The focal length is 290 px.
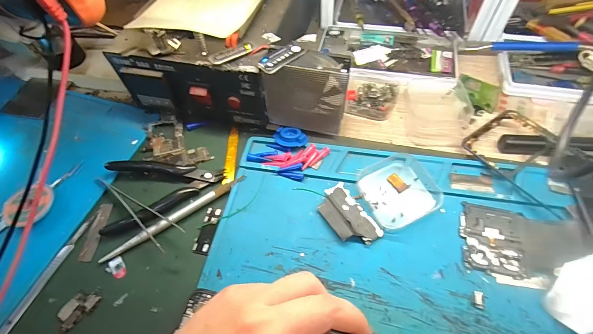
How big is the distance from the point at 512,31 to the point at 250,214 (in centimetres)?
43.2

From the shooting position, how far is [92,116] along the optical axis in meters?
0.359

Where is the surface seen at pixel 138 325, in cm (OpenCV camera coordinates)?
(-12.6, 12.6, 23.4)

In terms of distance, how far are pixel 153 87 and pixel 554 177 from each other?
406 millimetres

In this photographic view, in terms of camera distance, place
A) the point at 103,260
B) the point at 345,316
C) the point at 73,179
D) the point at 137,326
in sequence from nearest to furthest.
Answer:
the point at 345,316
the point at 137,326
the point at 103,260
the point at 73,179

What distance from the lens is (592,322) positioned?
204mm

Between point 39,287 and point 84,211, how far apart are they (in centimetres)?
7.1

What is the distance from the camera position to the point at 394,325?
0.727 ft

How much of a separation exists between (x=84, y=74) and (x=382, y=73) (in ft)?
1.239

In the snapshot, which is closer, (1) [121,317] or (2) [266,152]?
(1) [121,317]

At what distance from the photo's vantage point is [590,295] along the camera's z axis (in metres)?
0.211

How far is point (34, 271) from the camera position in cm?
25.7

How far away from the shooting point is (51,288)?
0.830 ft

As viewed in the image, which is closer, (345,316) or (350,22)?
(345,316)

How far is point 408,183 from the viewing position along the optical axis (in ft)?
0.922

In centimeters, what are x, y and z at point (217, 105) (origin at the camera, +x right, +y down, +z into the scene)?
(-8.4, -6.5, 31.3)

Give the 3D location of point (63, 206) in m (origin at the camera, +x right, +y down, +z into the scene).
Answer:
(-0.228, 0.039, 0.289)

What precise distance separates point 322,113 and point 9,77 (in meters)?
0.414

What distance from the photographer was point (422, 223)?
10.35 inches

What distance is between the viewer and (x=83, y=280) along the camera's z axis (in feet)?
0.836

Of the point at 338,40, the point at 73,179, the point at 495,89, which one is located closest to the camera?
the point at 73,179

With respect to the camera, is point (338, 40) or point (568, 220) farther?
point (338, 40)

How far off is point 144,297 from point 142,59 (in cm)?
21.8
